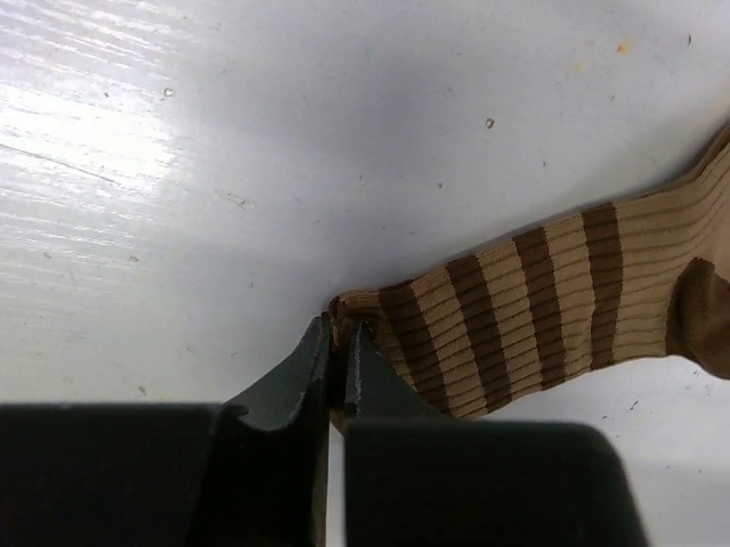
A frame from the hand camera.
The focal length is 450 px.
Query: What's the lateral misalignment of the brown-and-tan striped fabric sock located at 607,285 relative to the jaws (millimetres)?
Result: Right by 96 mm
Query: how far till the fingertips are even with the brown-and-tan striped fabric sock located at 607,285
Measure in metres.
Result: 0.022 m
